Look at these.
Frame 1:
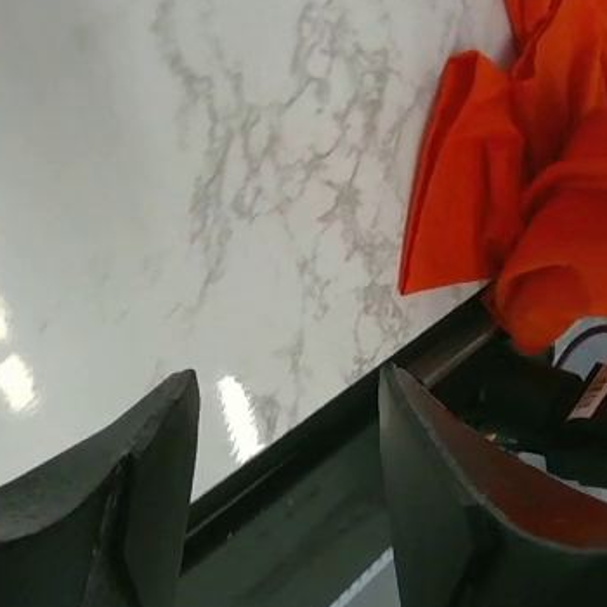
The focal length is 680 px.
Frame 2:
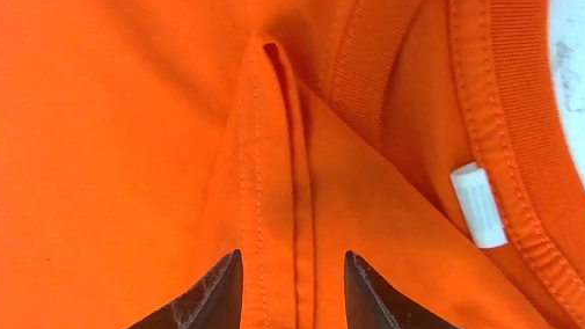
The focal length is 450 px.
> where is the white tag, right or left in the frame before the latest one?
right
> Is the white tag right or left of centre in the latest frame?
right
